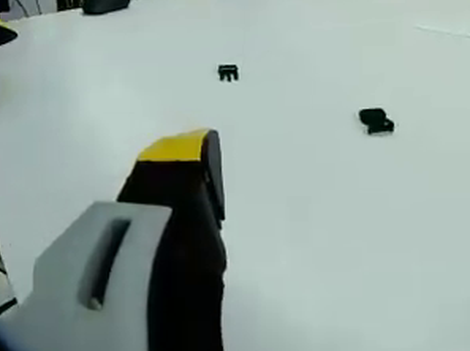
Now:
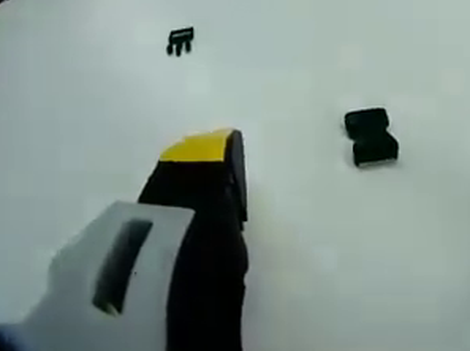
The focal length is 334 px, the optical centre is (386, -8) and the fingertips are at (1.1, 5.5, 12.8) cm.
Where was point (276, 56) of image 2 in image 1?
[304, 87]
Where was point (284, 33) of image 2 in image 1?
[305, 76]
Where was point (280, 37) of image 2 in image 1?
[304, 77]
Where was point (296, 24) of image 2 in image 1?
[313, 71]
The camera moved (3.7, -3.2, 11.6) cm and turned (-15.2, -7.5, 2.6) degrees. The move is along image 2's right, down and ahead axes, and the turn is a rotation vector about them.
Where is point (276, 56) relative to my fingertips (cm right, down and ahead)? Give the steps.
Match in image 1: (304, 87)
Lens distortion: small
Corrected for the turn = (304, 87) rotated by (15.2, 7.5, -2.6) degrees = (354, -3)
Shift in x = 354 − 276 = 78 px
Pixels from centre = 354 − 386 = -32 px
Depth = (focal length × move right − pixels from centre × move ahead) ÷ shift = (334 × 3.7 − (-32) × 11.6) ÷ 78 = (1235.8 − (-371.2)) ÷ 78 = 1607 ÷ 78 = 20.6 cm
Right of the camera ≈ -7.2 cm
Down from the camera ≈ 4.1 cm
Offset = (right, down, depth) − fingertips = (-7.2, 4.1, 20.6) − (1.1, 5.5, 12.8) = (-8.3, -1.4, 7.8) cm
Between the fingers? no
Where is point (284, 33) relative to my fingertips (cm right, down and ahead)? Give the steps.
Match in image 1: (305, 76)
Lens distortion: small
Corrected for the turn = (305, 76) rotated by (15.2, 7.5, -2.6) degrees = (354, -13)
Shift in x = 354 − 284 = 70 px
Pixels from centre = 354 − 386 = -32 px
Depth = (focal length × move right − pixels from centre × move ahead) ÷ shift = (334 × 3.7 − (-32) × 11.6) ÷ 70 = (1235.8 − (-371.2)) ÷ 70 = 1607 ÷ 70 = 23.0 cm
Right of the camera ≈ -7.4 cm
Down from the camera ≈ 3.0 cm
Offset = (right, down, depth) − fingertips = (-7.4, 3.0, 23.0) − (1.1, 5.5, 12.8) = (-8.5, -2.5, 10.2) cm
Between the fingers? no
